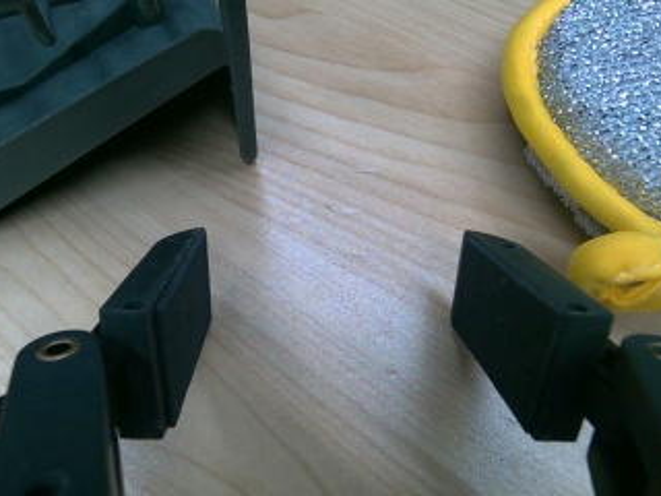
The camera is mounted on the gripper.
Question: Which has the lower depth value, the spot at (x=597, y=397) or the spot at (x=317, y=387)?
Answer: When the spot at (x=597, y=397) and the spot at (x=317, y=387) are compared by distance to the camera, the closer is the spot at (x=597, y=397).

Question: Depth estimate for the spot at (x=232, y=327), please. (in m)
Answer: The depth of the spot at (x=232, y=327) is 0.105 m.

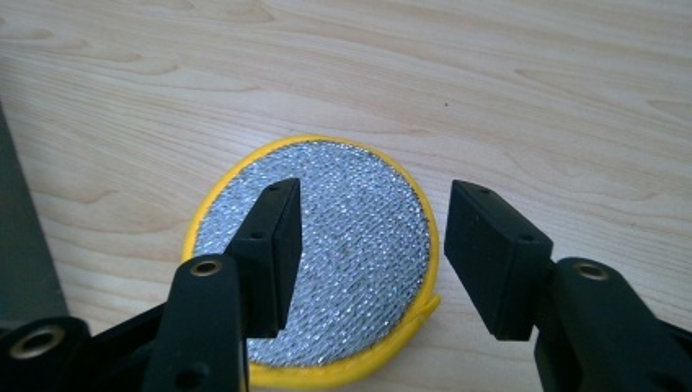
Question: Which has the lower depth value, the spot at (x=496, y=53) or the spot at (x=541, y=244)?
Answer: When the spot at (x=496, y=53) and the spot at (x=541, y=244) are compared by distance to the camera, the closer is the spot at (x=541, y=244).

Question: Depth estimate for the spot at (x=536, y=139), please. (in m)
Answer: The depth of the spot at (x=536, y=139) is 0.200 m.

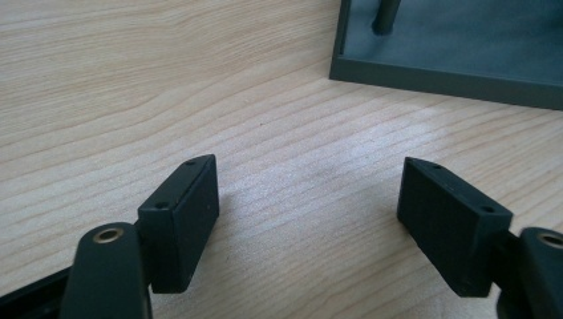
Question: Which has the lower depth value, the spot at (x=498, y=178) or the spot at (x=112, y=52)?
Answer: When the spot at (x=498, y=178) and the spot at (x=112, y=52) are compared by distance to the camera, the closer is the spot at (x=498, y=178).

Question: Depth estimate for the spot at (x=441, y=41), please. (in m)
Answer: The depth of the spot at (x=441, y=41) is 0.136 m.

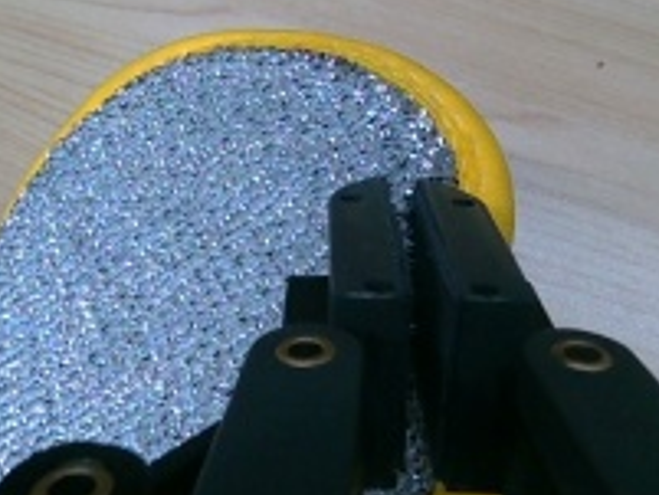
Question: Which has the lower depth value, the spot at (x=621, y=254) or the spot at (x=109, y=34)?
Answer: When the spot at (x=621, y=254) and the spot at (x=109, y=34) are compared by distance to the camera, the closer is the spot at (x=621, y=254).

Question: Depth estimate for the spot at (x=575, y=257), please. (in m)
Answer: The depth of the spot at (x=575, y=257) is 0.189 m.

